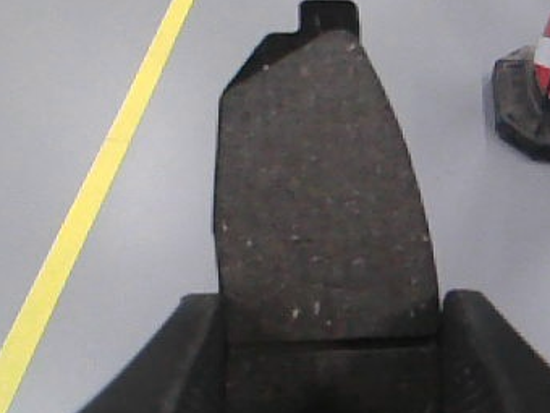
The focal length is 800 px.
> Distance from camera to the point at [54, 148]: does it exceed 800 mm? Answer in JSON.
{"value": true}
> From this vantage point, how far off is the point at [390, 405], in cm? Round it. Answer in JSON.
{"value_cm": 13}
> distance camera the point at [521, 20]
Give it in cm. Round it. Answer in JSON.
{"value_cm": 206}
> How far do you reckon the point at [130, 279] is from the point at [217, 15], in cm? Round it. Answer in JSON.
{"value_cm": 90}
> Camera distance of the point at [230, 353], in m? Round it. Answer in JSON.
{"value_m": 0.13}
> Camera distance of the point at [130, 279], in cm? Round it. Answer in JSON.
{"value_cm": 146}
